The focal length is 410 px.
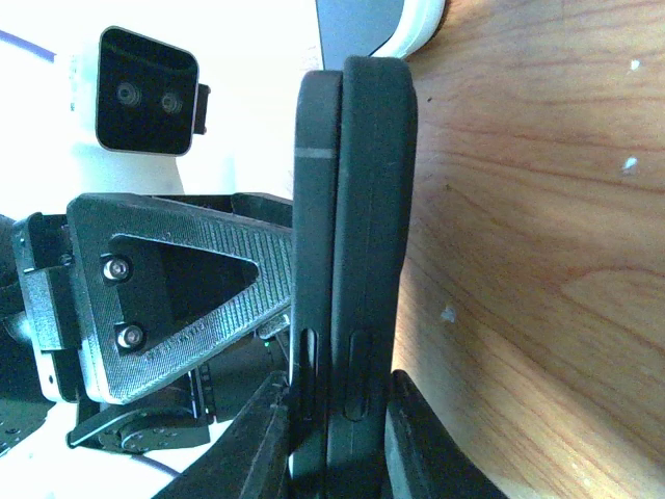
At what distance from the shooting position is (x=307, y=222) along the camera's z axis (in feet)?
0.236

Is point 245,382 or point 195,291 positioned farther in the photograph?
point 245,382

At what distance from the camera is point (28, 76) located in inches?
17.86

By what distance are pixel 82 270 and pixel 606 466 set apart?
0.141m

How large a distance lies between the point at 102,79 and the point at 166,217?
7.1cm

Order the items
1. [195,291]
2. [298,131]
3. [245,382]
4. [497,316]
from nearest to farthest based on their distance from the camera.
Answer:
[298,131]
[497,316]
[195,291]
[245,382]

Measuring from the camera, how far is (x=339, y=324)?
74mm

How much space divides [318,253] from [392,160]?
0.81 inches

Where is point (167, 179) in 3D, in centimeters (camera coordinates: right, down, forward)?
(-7.4, -3.1, 18.3)

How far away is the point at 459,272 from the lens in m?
0.123

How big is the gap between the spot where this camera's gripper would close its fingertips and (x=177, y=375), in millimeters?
53

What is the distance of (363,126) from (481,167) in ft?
0.176

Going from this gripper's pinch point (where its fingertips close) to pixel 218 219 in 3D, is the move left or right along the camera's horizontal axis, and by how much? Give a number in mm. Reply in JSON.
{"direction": "left", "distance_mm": 32}

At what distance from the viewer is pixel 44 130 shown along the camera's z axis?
478 millimetres

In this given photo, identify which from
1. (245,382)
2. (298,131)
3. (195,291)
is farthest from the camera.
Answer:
(245,382)

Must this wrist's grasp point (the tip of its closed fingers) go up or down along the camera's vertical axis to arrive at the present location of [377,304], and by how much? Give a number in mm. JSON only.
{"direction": "up", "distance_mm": 22}

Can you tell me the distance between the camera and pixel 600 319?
0.082m

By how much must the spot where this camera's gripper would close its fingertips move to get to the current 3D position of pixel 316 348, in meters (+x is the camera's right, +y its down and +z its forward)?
(-0.004, -0.014, -0.019)

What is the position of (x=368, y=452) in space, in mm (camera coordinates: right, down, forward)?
(7, 41, 80)

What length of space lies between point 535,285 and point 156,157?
6.13 inches

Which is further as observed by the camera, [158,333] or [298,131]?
[158,333]

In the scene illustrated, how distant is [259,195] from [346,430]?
0.116 metres

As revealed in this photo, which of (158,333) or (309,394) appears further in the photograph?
(158,333)

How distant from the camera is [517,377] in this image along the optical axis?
106 millimetres

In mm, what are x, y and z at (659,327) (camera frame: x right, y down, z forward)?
(59, 14, 72)

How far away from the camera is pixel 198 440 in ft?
1.001

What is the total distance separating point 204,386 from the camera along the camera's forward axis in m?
0.305
